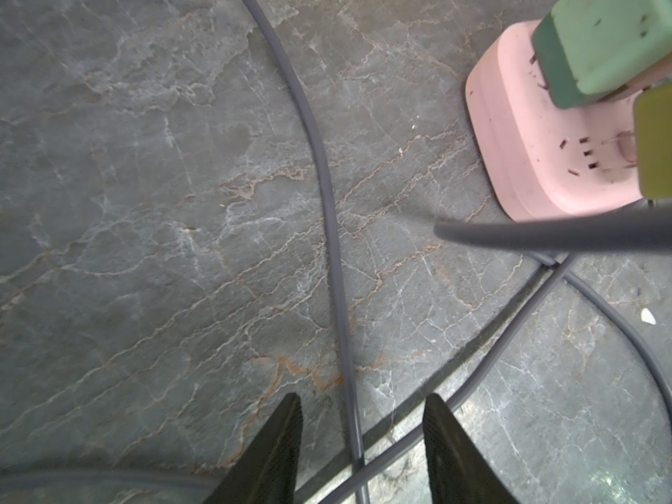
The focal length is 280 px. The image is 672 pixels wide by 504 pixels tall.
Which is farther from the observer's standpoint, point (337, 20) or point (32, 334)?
point (337, 20)

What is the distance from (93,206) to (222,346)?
0.224 ft

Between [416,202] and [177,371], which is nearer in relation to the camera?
[177,371]

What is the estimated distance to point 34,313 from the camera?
0.104m

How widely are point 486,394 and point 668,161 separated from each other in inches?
4.38

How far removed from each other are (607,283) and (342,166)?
0.549 ft

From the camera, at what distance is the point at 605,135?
12.8 centimetres

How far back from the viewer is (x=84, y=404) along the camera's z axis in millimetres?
103

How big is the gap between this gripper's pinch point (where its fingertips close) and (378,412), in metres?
0.030

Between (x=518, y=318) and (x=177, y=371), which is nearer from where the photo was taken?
(x=177, y=371)

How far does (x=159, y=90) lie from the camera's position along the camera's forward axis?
0.404ft

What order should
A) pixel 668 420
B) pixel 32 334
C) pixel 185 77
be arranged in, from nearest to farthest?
pixel 32 334 < pixel 185 77 < pixel 668 420

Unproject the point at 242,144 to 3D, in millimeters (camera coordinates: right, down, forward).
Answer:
(-40, -44, 126)

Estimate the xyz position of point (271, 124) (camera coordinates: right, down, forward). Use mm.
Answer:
(-29, -54, 130)

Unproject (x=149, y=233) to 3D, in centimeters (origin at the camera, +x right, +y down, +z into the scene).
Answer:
(-7.1, -0.7, 11.4)

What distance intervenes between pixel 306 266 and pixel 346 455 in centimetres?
7.4

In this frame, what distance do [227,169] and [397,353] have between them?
10.5 cm

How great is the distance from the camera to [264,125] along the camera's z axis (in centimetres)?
12.9

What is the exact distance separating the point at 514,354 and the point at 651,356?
96mm

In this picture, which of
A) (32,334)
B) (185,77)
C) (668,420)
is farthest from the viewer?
(668,420)

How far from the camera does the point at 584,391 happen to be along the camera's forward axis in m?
0.140

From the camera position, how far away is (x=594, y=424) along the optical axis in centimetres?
13.8

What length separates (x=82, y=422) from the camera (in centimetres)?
10.2

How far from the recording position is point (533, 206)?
0.133m

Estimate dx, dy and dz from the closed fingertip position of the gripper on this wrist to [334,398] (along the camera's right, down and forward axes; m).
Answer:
(-0.008, 0.007, 0.022)

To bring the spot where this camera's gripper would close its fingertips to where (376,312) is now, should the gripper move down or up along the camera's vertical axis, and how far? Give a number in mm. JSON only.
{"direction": "up", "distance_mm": 24}

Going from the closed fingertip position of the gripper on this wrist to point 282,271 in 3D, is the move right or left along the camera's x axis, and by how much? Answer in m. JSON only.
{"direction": "left", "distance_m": 0.030}
